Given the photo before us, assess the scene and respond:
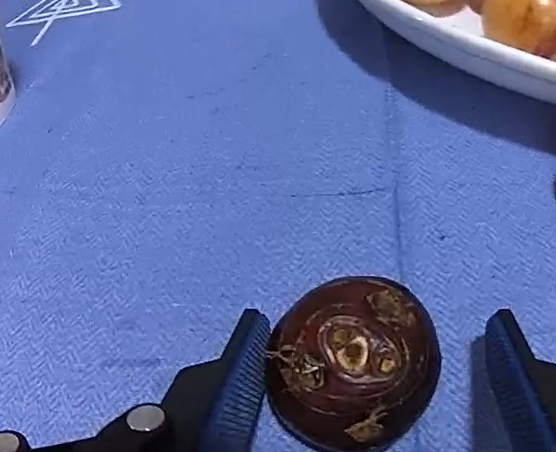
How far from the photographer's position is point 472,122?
0.575 ft

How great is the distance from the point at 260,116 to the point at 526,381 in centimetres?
13.9

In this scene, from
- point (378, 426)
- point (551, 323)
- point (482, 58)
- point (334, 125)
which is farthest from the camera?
point (334, 125)

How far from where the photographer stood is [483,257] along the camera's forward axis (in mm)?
141

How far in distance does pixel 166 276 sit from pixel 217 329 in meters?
0.025

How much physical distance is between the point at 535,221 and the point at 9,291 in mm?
176

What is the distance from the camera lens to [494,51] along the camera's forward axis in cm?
14.3

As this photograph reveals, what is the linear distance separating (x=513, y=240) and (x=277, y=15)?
0.528 feet

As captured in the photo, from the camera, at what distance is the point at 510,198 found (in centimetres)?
15.3

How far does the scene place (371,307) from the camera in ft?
0.367

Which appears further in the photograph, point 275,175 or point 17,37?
point 17,37

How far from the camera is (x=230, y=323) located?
13.9 centimetres

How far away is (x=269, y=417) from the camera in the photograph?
12.2 cm

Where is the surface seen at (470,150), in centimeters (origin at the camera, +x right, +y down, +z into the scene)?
(6.7, -2.7, 16.7)

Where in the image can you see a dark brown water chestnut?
[351, 365]

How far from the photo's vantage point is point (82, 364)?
0.446 feet

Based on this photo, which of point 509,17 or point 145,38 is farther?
point 145,38

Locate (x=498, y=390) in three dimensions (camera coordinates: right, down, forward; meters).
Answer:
(0.048, 0.038, 0.102)
